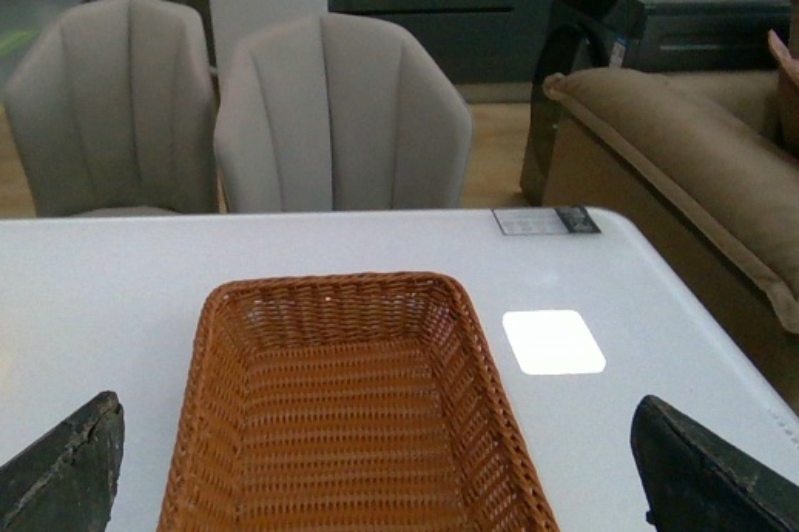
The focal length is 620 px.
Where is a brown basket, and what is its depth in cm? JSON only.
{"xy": [327, 282], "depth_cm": 59.2}
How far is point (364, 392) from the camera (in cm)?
55.1
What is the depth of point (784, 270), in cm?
91.3
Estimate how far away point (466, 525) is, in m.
0.439
